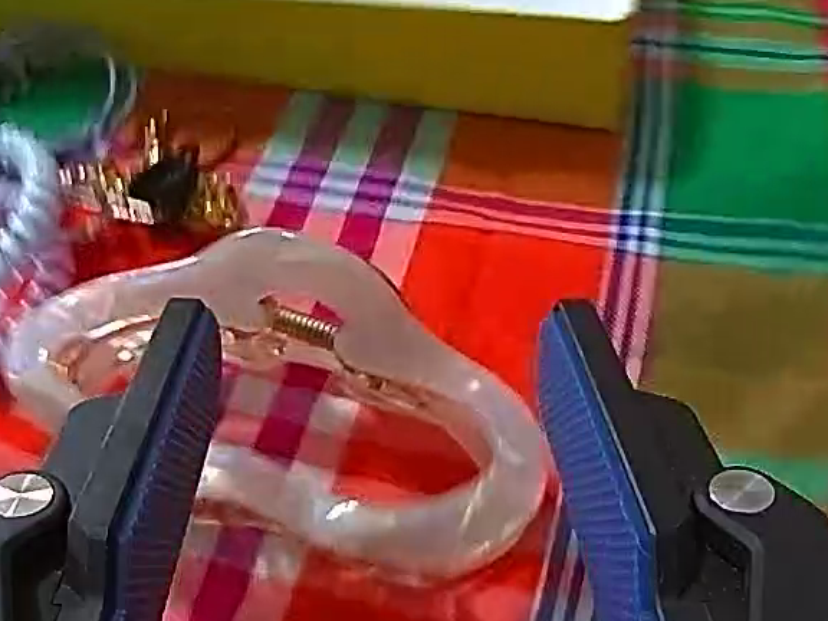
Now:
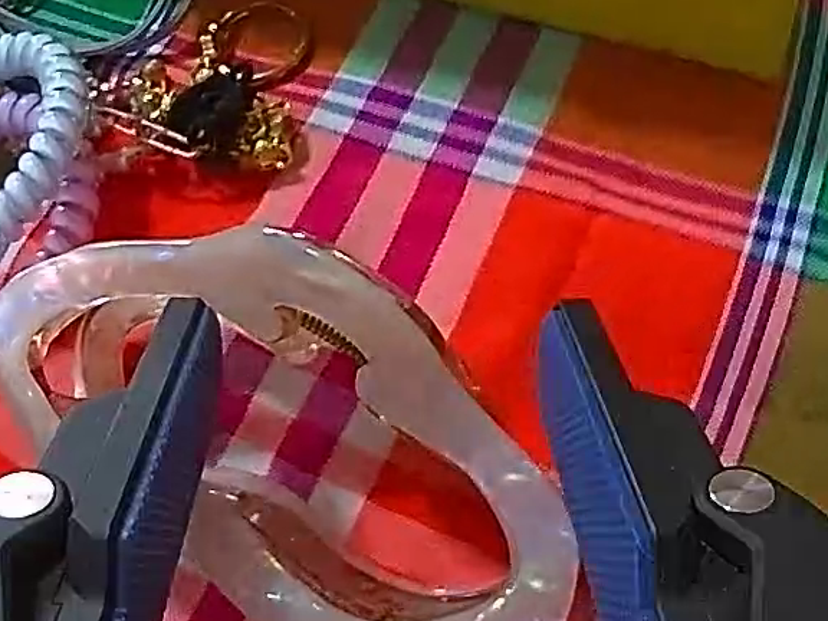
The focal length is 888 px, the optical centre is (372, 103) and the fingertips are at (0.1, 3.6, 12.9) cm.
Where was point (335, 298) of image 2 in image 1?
[318, 272]
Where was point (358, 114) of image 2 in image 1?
[284, 183]
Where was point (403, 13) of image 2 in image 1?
[311, 106]
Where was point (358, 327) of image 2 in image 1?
[338, 292]
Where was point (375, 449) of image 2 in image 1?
[339, 430]
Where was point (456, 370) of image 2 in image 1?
[420, 318]
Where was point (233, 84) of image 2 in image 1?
[182, 162]
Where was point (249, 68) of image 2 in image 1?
[193, 150]
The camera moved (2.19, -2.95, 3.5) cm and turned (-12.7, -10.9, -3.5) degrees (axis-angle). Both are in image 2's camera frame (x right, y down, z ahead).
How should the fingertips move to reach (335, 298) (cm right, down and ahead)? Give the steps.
Same point in image 1: (318, 272)
Lens distortion: small
Without the rotation = (318, 272) rotated by (12.7, 10.9, 3.5) degrees = (484, 75)
Shift in y = 75 − 298 = -223 px
Pixels from centre = 75 − 103 = -28 px
Depth = (focal length × move down − pixels from centre × move ahead) / shift = (888 × (-2.95) − (-28) × 3.5) / (-223) = (-2619.6 − (-98)) / (-223) = -2521.6 / (-223) = 11.3 cm
Right of the camera = (x − centre x) × depth / focal length = (335 − 372) × 11.3 / 888 = -0.5 cm
Down from the camera = (y − centre y) × depth / focal length = (298 − 103) × 11.3 / 888 = 2.5 cm
From the fingertips = (right, down, depth) − fingertips = (-0.5, 2.5, 11.3) − (0.1, 3.6, 12.9) = (-0.6, -1.1, -1.6) cm
Between the fingers? maybe
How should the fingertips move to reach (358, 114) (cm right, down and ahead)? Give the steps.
Same point in image 1: (284, 183)
Lens distortion: small
Without the rotation = (284, 183) rotated by (12.7, 10.9, 3.5) degrees = (455, -16)
Shift in y = -16 − 114 = -130 px
Pixels from centre = -16 − 103 = -119 px
Depth = (focal length × move down − pixels from centre × move ahead) / shift = (888 × (-2.95) − (-119) × 3.5) / (-130) = (-2619.6 − (-416.5)) / (-130) = -2203.1 / (-130) = 16.9 cm
Right of the camera = (x − centre x) × depth / focal length = (358 − 372) × 16.9 / 888 = -0.3 cm
Down from the camera = (y − centre y) × depth / focal length = (114 − 103) × 16.9 / 888 = 0.2 cm
From the fingertips = (right, down, depth) − fingertips = (-0.3, 0.2, 16.9) − (0.1, 3.6, 12.9) = (-0.4, -3.4, 4.0) cm
Between the fingers? no
